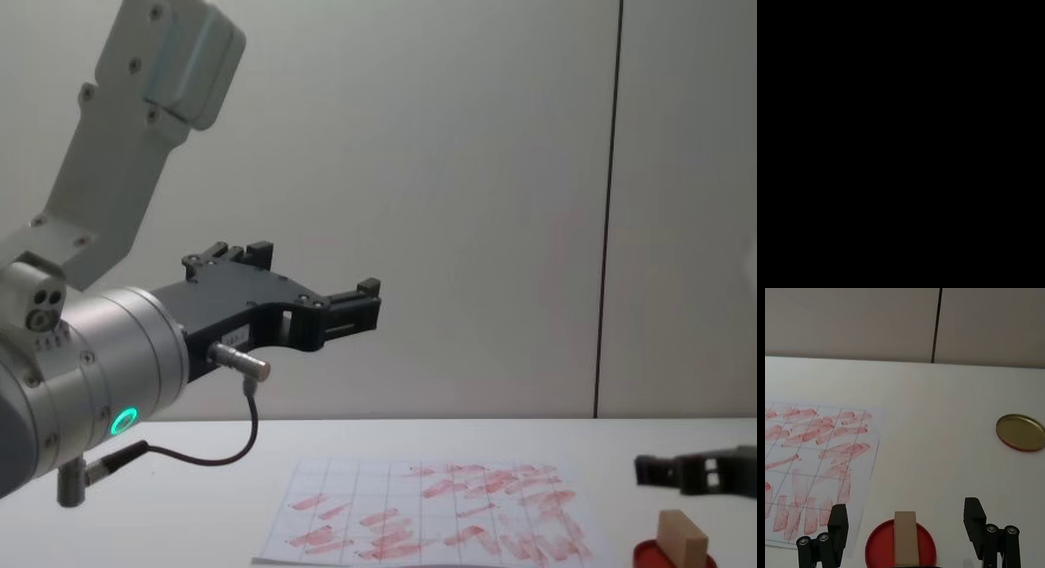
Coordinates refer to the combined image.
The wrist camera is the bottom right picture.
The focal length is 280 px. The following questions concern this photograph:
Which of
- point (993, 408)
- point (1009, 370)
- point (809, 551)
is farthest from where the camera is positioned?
point (1009, 370)

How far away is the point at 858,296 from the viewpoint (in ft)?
1.355

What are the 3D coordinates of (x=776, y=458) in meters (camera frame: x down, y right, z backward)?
(0.036, -0.150, -0.320)

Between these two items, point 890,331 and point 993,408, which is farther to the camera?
point 890,331

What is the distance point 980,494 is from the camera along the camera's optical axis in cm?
30.1

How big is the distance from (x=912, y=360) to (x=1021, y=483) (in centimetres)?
27.2

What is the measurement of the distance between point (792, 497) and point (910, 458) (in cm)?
13.6

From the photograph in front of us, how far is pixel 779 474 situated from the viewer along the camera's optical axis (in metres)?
0.305

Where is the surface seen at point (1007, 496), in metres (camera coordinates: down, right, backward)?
(0.074, 0.112, -0.303)

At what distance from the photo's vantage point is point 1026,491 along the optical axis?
1.011 feet

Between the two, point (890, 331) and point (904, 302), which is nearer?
point (904, 302)

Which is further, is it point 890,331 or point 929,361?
point 929,361

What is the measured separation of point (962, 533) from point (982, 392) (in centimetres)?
22.8

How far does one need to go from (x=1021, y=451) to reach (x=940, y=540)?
0.160 meters

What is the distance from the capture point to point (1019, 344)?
0.460m

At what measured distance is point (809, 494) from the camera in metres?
0.289

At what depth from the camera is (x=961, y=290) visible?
1.326 ft

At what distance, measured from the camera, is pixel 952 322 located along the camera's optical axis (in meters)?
0.437

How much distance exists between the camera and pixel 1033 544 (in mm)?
265

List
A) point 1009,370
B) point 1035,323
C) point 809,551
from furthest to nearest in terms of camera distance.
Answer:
point 1009,370, point 1035,323, point 809,551

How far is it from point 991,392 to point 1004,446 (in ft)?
0.349

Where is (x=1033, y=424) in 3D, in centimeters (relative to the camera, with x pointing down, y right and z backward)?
(-0.5, 17.2, -37.6)
